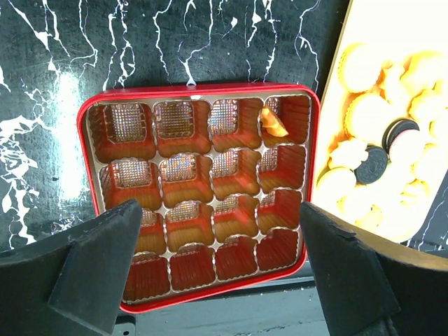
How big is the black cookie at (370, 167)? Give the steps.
Actual span ≈ 4.6 cm
Opposite edges: (362, 183), (381, 148)
Apparent span = √((381 - 362)² + (183 - 148)²) = 40 px
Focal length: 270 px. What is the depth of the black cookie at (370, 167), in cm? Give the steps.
Depth = focal length · actual span / apparent span = 270 · 4.6 / 40 = 31.1 cm
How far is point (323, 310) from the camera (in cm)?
11.6
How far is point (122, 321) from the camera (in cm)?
30.0
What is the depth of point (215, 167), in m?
0.271
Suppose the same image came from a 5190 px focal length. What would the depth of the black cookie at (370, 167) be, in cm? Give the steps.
Depth = focal length · actual span / apparent span = 5190 · 4.6 / 40 = 596.8 cm
